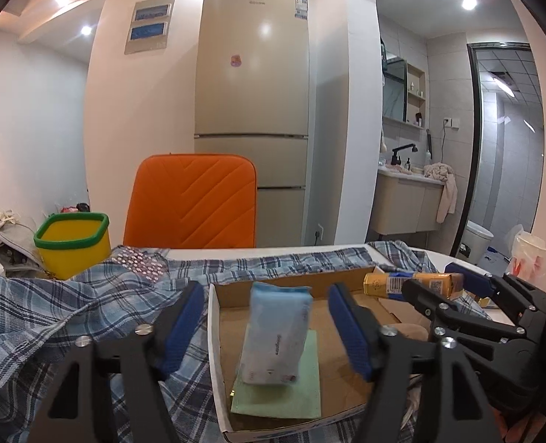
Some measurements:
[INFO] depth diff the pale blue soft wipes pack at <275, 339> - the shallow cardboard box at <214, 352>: -4 cm
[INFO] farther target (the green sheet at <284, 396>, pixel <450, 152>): pixel <450, 152>
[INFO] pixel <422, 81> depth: 145 cm
